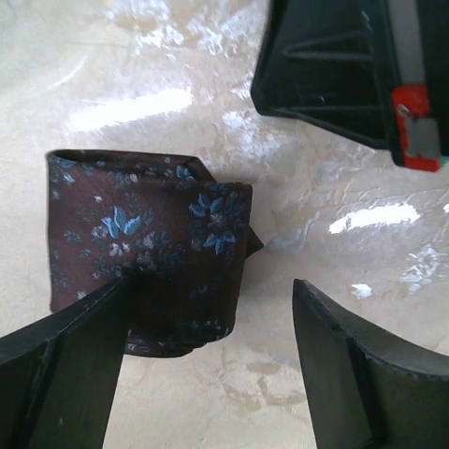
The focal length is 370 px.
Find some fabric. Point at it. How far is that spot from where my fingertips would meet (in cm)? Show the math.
Where the fingertips would meet: pixel (211, 287), depth ~ 14.8 cm
Fabric: pixel (149, 214), depth ~ 13.9 cm
Ahead = object depth - fingertip depth = 13.9 - 14.8 = -0.9 cm
Right of the fingertips ~ -2.3 cm
Down from the fingertips ~ -2.9 cm
Total distance = sqrt(ahead**2 + right**2 + down**2) = sqrt((-0.9)**2 + (-2.3)**2 + (-2.9)**2) = 3.8 cm
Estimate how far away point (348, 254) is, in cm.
18.9
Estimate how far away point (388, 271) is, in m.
0.189
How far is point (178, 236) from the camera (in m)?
0.141
